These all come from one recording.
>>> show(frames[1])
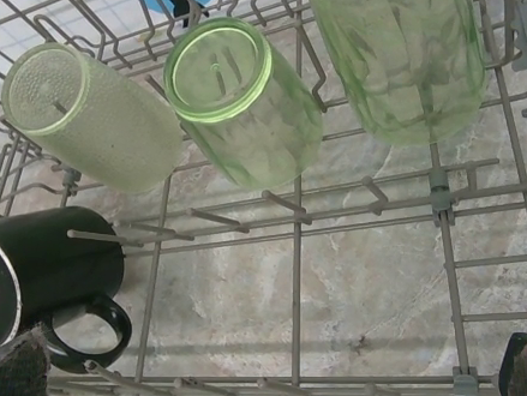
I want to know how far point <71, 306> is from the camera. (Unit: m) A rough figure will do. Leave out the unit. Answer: 0.31
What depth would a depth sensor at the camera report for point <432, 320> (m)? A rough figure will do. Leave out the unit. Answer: 0.28
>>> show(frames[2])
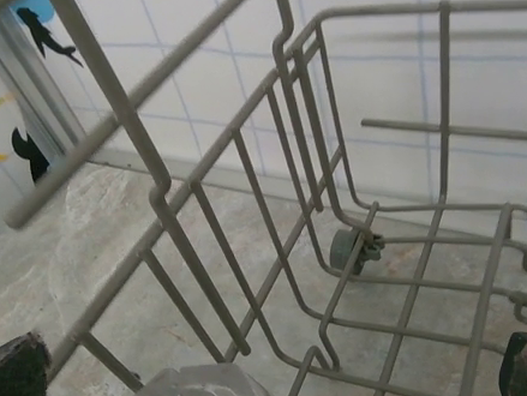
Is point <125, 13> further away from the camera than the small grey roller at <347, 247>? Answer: Yes.
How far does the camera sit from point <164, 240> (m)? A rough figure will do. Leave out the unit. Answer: 0.39
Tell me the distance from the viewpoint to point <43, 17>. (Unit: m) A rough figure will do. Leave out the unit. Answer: 0.44
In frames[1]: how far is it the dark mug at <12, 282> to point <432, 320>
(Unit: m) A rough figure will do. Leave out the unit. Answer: 0.24
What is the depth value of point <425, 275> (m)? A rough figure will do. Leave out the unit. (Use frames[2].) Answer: 0.30
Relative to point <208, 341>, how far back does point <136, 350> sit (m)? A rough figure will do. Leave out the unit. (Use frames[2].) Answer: 0.14
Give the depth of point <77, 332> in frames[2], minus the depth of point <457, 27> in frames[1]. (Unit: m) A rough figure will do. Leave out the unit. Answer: -0.08
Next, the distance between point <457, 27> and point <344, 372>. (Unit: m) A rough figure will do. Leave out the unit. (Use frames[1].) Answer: 0.20
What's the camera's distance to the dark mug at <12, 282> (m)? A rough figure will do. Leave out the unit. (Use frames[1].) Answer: 0.26
